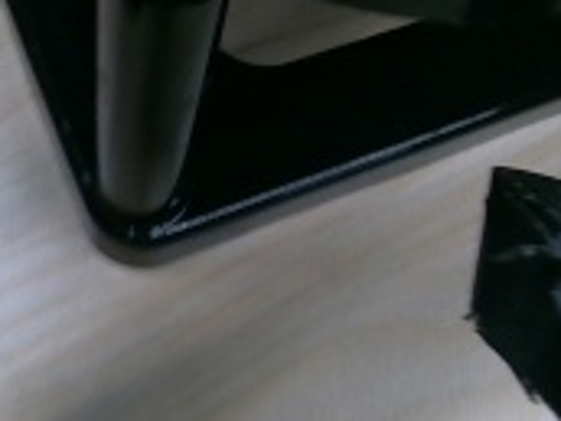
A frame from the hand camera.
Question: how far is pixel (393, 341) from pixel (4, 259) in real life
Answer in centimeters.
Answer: approx. 8.0cm

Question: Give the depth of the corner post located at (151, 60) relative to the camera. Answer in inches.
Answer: approx. 3.8in

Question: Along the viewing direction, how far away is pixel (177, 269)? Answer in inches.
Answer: approx. 5.7in

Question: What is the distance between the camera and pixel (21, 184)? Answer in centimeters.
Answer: approx. 14.3cm

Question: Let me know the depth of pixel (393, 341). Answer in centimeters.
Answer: approx. 14.9cm

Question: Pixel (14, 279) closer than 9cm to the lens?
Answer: nope

